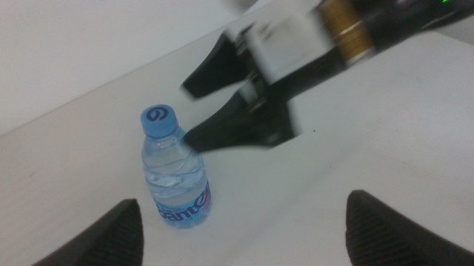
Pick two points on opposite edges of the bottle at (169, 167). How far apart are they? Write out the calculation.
Actual size ≈ 5.6 cm
Endpoints: (145, 175), (201, 157)
Size in the image = √((201 − 145)² + (175 − 157)²) = 59 px
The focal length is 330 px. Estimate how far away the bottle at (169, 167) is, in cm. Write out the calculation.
Depth = focal length × actual size / size in the image = 330 × 5.6 / 59 = 31.3 cm
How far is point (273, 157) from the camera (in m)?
0.46
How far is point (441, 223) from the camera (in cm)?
37.0
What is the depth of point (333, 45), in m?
0.23
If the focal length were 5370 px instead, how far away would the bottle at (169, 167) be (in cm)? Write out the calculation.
Depth = focal length × actual size / size in the image = 5370 × 5.6 / 59 = 509.7 cm
